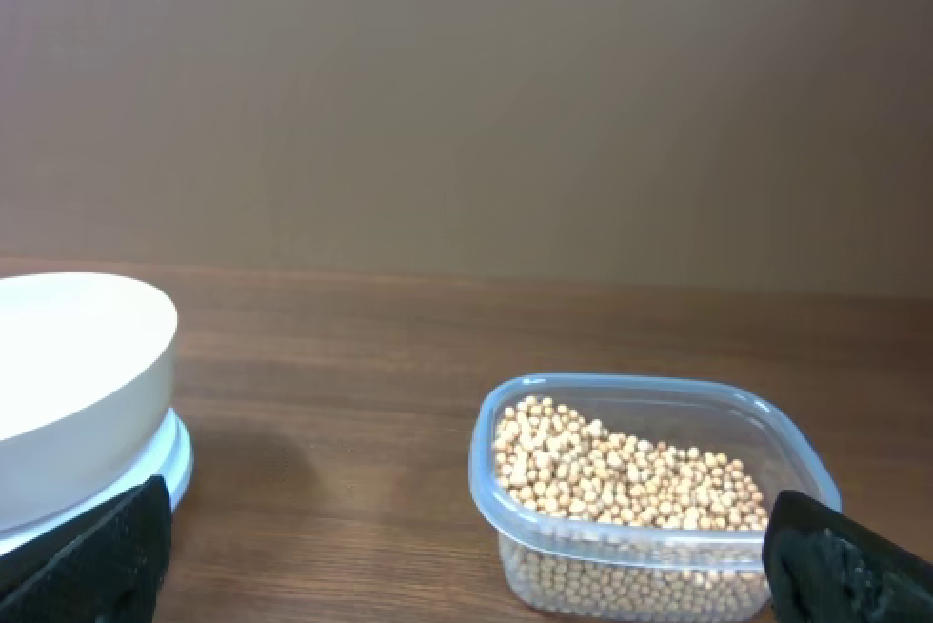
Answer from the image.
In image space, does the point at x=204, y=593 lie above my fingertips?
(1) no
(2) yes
1
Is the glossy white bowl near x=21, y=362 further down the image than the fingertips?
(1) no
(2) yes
1
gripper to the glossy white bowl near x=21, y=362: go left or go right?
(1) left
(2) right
1
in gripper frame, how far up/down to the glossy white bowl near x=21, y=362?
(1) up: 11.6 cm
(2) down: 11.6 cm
2
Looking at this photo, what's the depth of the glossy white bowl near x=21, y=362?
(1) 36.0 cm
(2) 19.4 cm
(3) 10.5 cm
1
